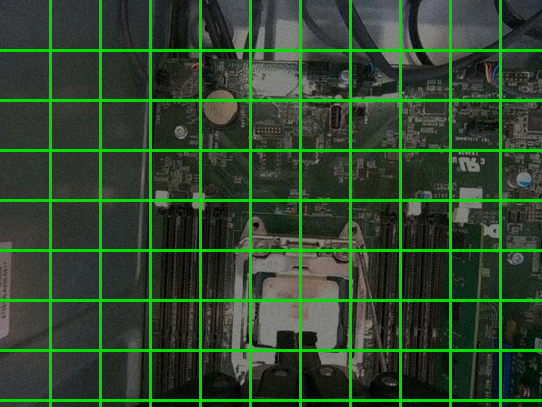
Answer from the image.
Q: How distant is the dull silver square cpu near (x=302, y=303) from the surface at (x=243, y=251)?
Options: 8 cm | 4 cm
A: 4 cm
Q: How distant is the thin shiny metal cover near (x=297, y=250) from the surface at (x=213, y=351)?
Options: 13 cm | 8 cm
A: 8 cm
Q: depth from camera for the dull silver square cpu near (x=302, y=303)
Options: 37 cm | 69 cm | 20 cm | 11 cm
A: 20 cm
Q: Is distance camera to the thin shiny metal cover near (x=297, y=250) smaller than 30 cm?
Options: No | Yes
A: Yes
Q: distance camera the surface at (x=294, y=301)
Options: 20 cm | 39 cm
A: 20 cm
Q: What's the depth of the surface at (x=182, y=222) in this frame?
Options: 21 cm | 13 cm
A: 21 cm
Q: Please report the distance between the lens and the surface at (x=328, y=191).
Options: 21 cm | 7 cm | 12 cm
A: 21 cm
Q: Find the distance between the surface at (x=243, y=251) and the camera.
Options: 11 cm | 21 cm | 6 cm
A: 21 cm
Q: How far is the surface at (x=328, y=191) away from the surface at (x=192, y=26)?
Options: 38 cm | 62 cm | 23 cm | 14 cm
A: 14 cm
